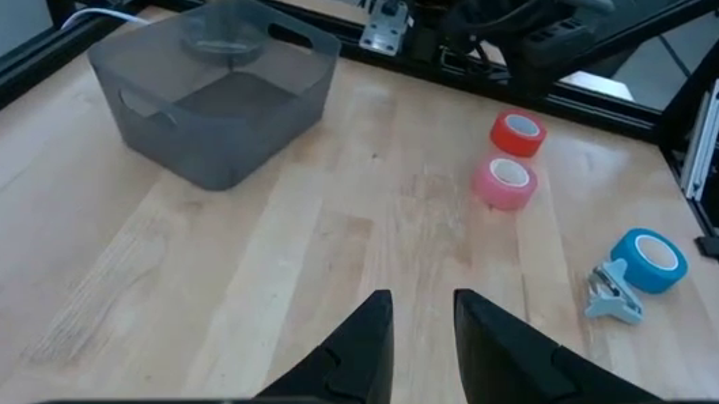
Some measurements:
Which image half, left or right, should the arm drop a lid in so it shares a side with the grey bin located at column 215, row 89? Left.
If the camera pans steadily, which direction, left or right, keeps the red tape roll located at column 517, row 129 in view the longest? Right.
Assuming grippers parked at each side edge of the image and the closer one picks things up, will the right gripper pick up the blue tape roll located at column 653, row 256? Yes.
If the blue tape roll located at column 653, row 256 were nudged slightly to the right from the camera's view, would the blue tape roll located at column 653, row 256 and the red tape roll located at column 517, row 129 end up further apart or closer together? Further apart.
